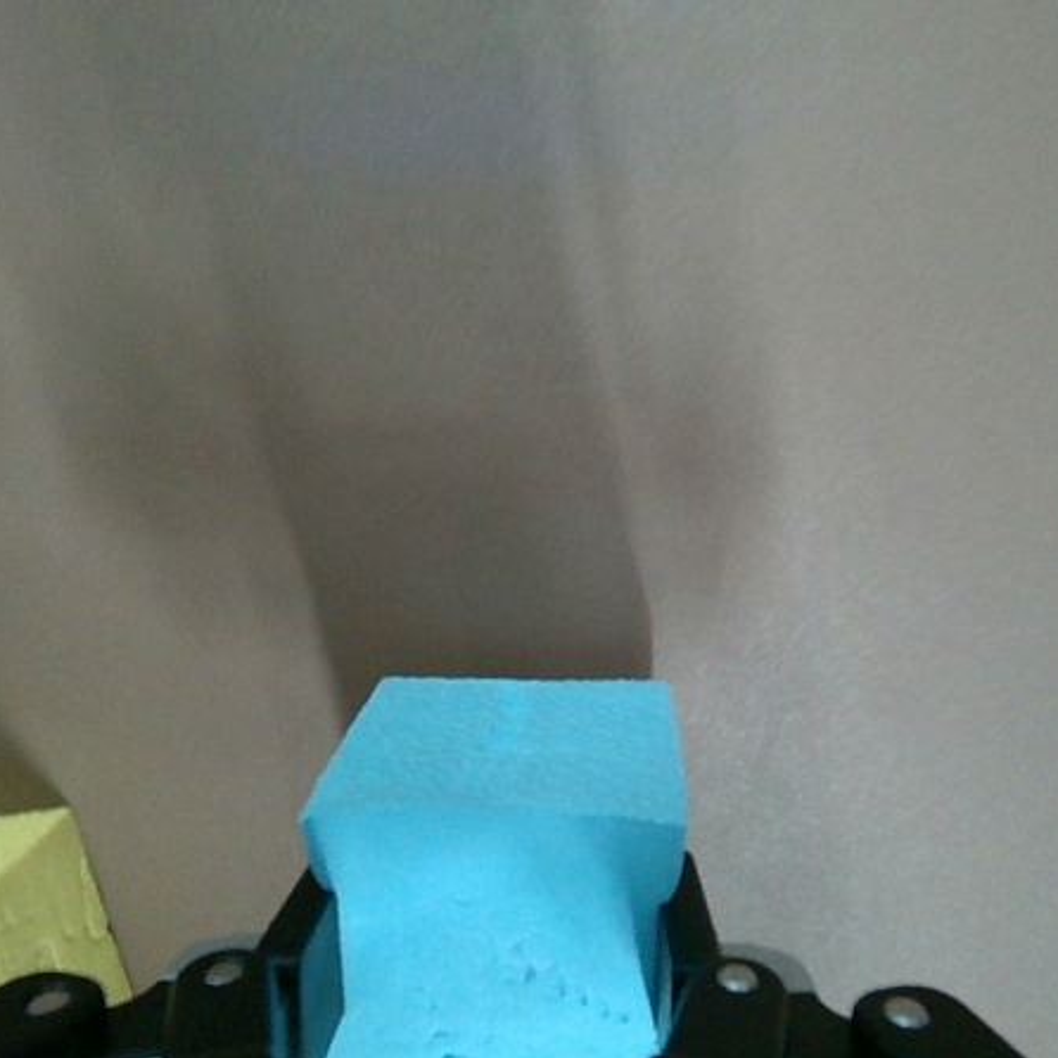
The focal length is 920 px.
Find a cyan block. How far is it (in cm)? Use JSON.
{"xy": [494, 824], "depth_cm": 13.5}
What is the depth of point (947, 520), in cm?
18.7
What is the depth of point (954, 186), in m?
0.17
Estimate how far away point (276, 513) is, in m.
0.20
